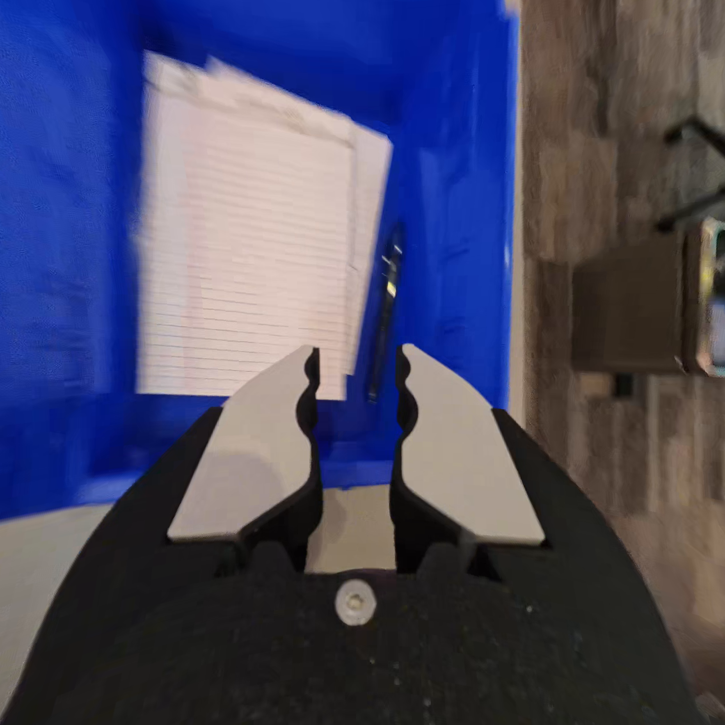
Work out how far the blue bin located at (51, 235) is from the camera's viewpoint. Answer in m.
Its depth is about 0.136 m.
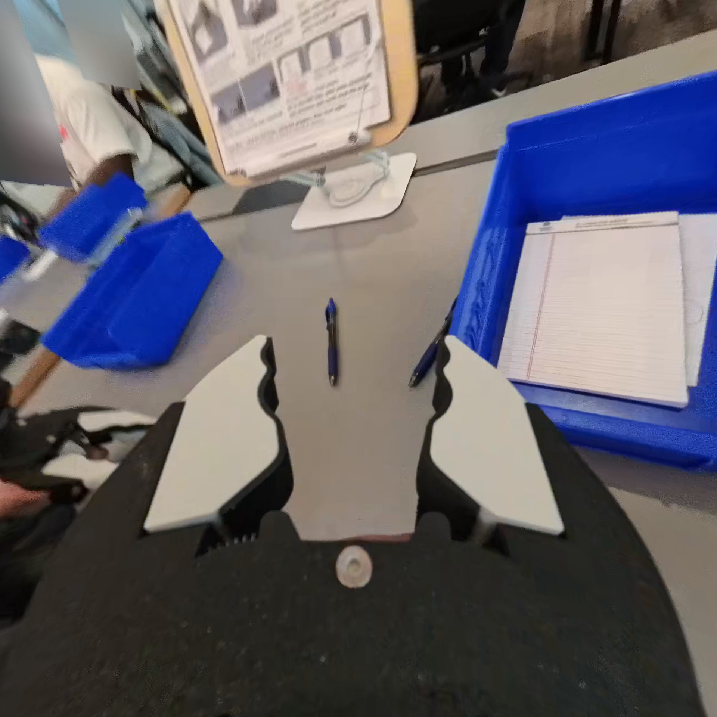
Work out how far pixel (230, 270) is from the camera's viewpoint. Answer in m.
Its depth is about 0.598 m.
